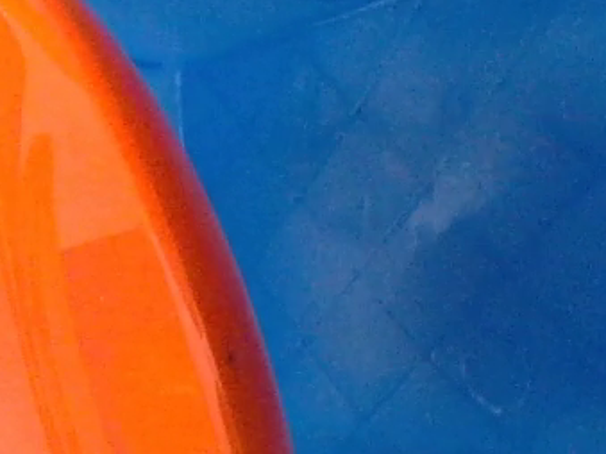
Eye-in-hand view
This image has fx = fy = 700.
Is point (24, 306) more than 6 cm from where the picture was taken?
yes

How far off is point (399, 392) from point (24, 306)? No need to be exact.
12 cm

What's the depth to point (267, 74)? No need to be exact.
25 cm

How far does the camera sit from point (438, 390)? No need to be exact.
21 cm

